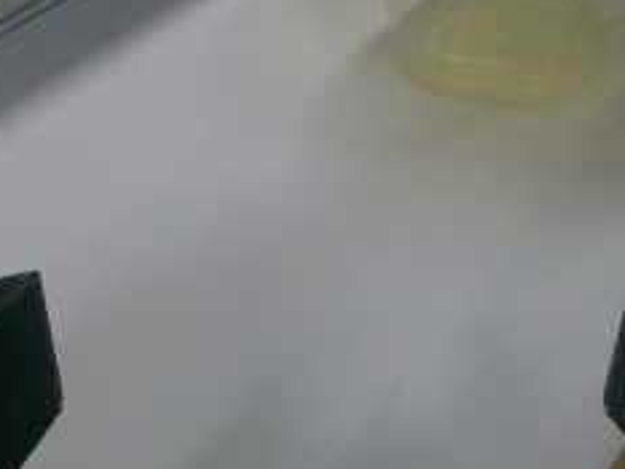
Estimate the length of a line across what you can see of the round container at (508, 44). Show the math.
Actual span ≈ 6.9 cm
Opposite edges: (401, 49), (607, 49)
Span in the image = 607 - 401 = 206 px
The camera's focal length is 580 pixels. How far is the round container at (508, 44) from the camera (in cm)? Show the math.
Distance = focal length * actual span / span in the image = 580 * 6.9 / 206 = 19.4 cm
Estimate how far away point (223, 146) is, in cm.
18.4
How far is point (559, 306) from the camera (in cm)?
14.5
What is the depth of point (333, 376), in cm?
13.9
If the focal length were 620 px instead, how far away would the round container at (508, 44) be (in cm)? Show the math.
Distance = focal length * actual span / span in the image = 620 * 6.9 / 206 = 20.8 cm
